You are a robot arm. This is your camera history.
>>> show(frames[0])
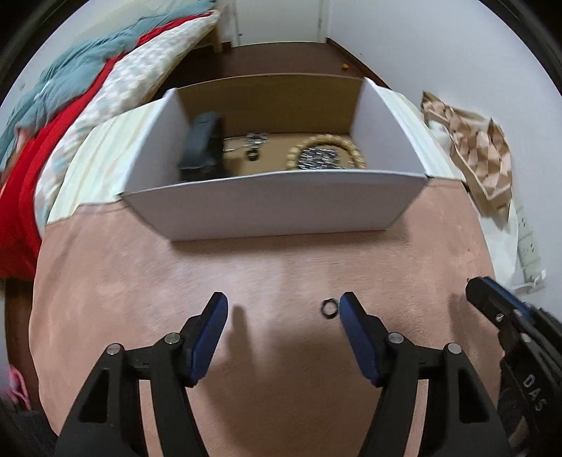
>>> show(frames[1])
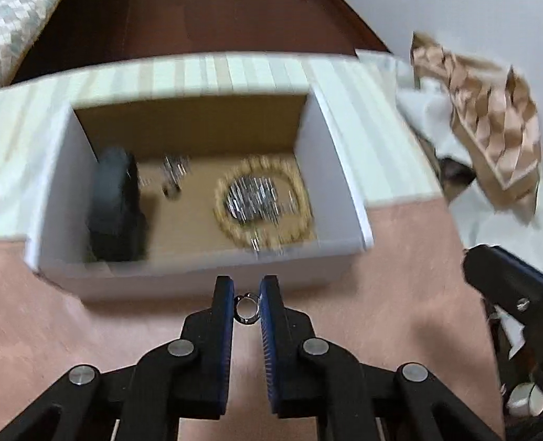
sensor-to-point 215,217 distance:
23.3 cm
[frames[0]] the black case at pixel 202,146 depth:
13.1 cm
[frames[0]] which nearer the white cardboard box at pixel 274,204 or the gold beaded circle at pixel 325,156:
the white cardboard box
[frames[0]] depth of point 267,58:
124.0 cm
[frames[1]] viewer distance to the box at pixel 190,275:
15.9 cm
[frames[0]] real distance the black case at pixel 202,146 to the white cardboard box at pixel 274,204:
6.9 cm
